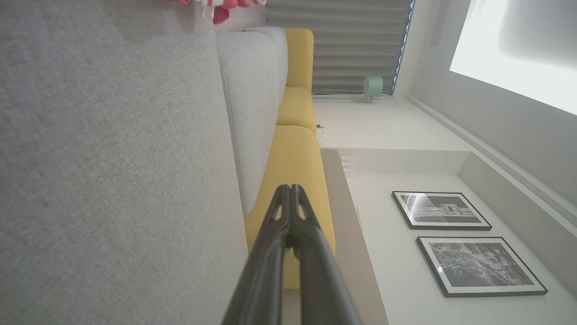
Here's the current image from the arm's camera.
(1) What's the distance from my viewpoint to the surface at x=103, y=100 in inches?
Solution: Roughly 5.5 inches.
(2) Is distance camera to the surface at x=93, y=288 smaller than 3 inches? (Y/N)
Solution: N.
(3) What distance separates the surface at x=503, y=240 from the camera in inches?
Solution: Roughly 58.4 inches.
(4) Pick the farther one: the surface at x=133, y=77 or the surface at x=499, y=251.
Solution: The surface at x=499, y=251.
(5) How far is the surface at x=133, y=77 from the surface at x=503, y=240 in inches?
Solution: Roughly 85.6 inches.
